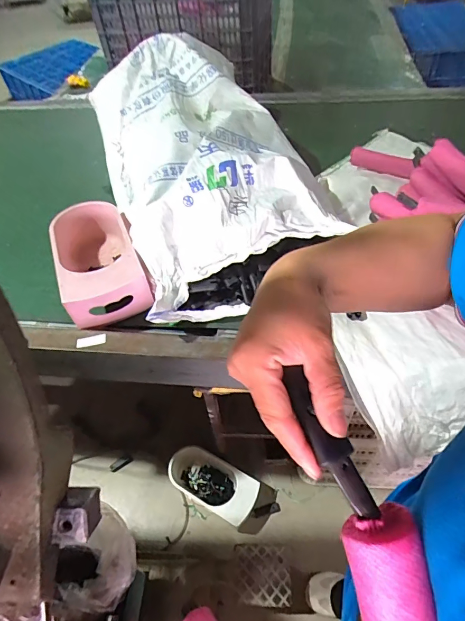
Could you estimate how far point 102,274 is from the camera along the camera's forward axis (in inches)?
26.45

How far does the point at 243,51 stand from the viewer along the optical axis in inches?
55.97

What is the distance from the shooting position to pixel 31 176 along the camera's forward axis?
978 millimetres

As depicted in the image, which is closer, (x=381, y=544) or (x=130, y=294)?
(x=381, y=544)

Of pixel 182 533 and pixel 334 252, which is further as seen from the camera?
pixel 182 533

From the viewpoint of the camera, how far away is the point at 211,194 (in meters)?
0.693

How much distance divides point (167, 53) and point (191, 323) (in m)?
0.710

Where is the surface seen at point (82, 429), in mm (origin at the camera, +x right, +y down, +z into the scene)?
(-563, 448, 1436)

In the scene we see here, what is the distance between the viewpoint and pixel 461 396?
1.874 feet

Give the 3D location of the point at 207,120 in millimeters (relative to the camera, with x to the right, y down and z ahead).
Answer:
(-61, -464, 934)

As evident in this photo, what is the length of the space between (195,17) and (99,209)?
88.5 centimetres

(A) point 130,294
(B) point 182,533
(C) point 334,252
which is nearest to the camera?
(C) point 334,252

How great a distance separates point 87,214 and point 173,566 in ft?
3.180

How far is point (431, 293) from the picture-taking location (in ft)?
1.145

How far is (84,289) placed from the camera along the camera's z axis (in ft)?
2.145

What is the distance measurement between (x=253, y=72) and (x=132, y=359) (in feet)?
4.589

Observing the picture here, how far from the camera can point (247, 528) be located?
1178 millimetres

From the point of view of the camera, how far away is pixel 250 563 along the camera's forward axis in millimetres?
1023

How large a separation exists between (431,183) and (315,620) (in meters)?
1.132

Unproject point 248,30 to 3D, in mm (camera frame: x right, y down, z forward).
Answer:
(56, -1007, 1376)

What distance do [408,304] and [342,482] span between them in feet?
0.648

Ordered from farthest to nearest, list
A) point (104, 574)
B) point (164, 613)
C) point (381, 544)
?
point (164, 613), point (104, 574), point (381, 544)

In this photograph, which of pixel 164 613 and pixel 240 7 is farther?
pixel 240 7
